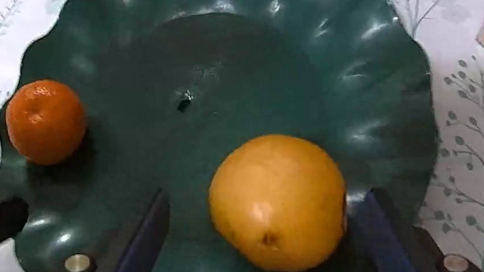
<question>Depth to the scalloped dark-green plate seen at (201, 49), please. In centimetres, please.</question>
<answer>20.0 centimetres.</answer>
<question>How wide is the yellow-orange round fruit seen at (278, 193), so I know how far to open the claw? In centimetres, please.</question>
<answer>5.2 centimetres.</answer>
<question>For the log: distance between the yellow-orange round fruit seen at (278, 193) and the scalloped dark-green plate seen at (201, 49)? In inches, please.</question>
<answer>4.5 inches.</answer>
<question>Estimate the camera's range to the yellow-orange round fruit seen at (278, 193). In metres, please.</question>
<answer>0.111 metres.</answer>
